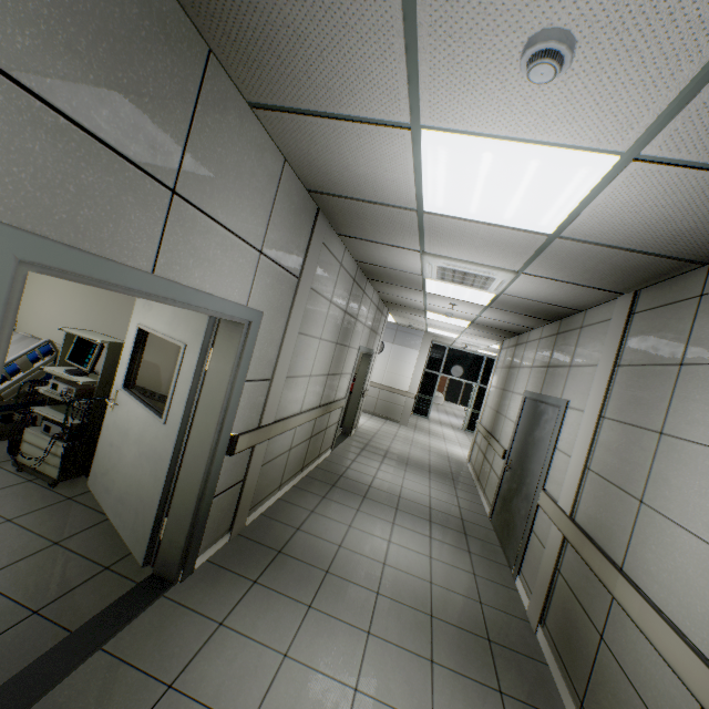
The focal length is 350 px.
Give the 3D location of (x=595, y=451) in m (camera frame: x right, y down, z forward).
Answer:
(2.17, 0.87, 3.19)

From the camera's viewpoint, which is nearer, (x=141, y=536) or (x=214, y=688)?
(x=214, y=688)

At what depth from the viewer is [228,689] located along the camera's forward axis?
2.06 meters

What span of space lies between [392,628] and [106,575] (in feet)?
7.33

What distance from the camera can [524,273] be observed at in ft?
11.8

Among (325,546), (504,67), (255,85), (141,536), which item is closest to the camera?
(504,67)

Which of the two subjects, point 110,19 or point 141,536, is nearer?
point 110,19

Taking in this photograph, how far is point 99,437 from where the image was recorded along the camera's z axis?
374 centimetres

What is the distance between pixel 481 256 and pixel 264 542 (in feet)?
11.6

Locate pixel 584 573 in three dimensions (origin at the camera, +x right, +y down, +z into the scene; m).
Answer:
(1.84, 1.75, 2.84)

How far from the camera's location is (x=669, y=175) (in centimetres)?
167

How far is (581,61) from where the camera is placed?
1.25m

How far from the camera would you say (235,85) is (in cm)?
192

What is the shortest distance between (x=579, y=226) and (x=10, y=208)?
2907 millimetres

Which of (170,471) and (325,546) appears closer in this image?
(170,471)

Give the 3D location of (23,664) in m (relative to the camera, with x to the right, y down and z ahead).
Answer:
(-1.77, 1.66, 1.90)

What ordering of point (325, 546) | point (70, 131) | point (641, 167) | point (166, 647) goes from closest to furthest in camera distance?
point (70, 131), point (641, 167), point (166, 647), point (325, 546)

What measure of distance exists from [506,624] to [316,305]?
367cm

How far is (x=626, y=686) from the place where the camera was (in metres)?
2.11

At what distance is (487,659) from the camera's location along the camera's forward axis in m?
2.82

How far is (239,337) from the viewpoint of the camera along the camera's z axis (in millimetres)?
2656

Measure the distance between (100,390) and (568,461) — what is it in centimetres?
485

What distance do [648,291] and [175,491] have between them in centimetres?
423
